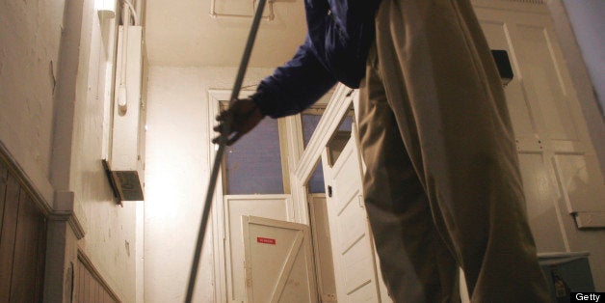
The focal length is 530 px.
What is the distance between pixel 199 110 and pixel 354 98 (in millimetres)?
2427

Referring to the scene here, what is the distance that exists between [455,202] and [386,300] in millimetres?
2384

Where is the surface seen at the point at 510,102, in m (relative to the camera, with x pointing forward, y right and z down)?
(3.16, 1.23, -0.29)

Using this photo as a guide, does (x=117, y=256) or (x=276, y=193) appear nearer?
(x=117, y=256)

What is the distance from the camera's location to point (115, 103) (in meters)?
2.95

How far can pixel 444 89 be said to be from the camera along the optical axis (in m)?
0.87

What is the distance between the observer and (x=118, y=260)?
2.98 m

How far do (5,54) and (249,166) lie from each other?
4.34 m

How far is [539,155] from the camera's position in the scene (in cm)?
304

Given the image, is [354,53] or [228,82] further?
[228,82]

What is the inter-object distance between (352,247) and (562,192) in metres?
1.34

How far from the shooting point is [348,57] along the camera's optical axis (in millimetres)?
1110

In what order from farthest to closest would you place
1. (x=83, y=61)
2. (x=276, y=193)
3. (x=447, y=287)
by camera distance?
(x=276, y=193)
(x=83, y=61)
(x=447, y=287)

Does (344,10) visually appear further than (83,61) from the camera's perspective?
No

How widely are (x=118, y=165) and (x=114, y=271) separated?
0.56 m

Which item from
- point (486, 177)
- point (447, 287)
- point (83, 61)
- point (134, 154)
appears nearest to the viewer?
point (486, 177)

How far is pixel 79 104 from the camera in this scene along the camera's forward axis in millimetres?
1777

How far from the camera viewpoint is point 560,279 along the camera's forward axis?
91.0 inches

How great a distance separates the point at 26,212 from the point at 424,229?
36.1 inches

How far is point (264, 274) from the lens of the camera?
459cm

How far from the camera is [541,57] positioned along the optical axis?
3.46m

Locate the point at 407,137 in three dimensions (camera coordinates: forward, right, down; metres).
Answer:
(0.94, 0.18, -0.02)

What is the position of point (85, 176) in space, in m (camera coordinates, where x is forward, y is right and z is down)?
(1.99, -0.81, 0.09)
